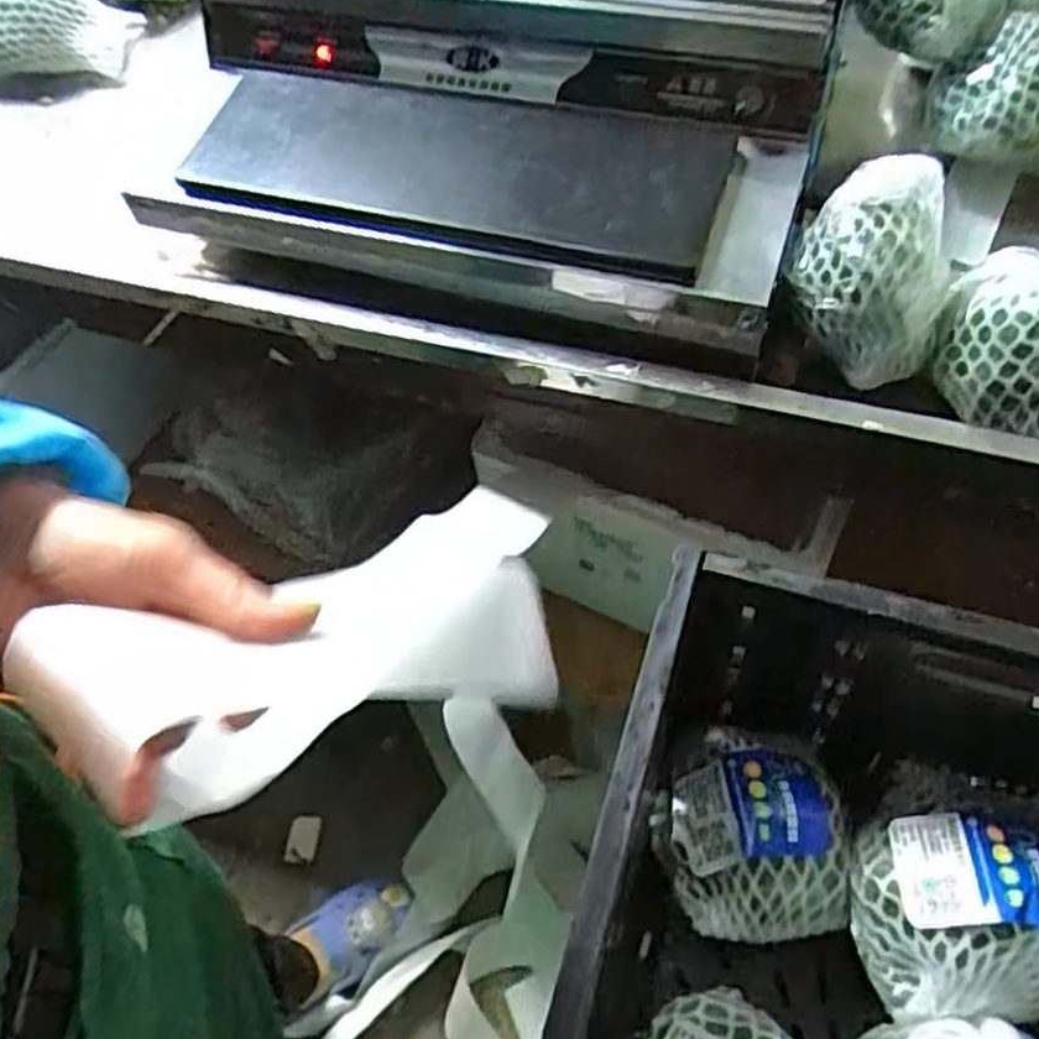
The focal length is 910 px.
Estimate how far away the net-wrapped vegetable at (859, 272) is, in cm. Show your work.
Edge pixels: (869, 160), (868, 391)
Real size ≈ 15.1 cm
Apparent size = √((869 − 868)² + (391 − 160)²) = 231 px
Distance = focal length × real size ÷ apparent size = 910 × 15.1 ÷ 231 = 59.5 cm
